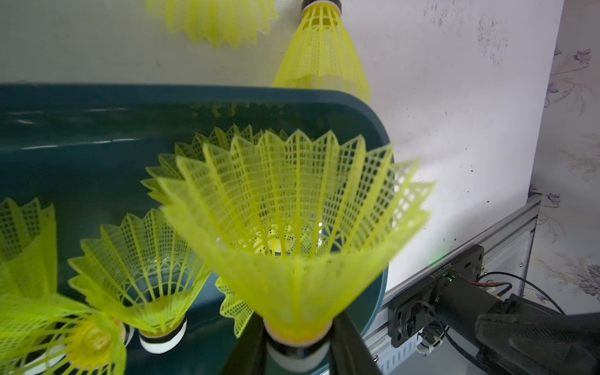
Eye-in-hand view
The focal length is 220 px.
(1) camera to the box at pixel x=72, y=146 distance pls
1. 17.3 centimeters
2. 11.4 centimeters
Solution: 2.
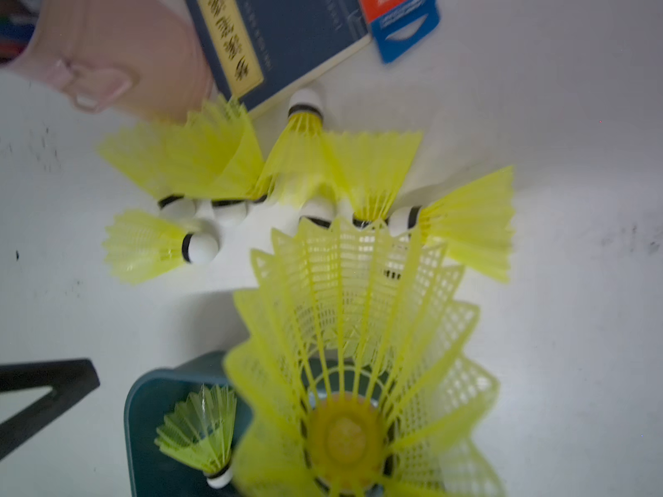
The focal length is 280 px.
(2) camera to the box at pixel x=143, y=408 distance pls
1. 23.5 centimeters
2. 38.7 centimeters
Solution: 1.
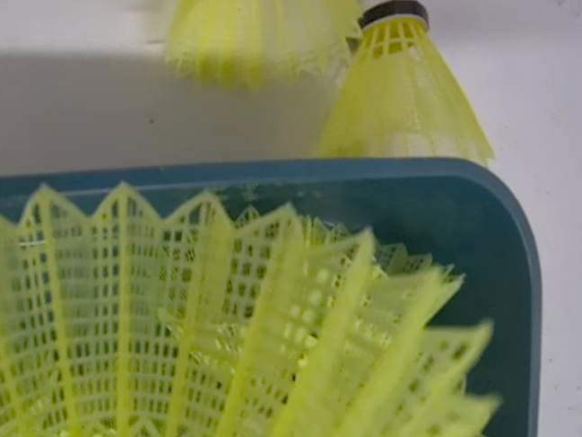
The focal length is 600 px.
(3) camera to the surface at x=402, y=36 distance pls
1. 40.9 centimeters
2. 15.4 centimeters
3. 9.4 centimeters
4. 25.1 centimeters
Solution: 4.
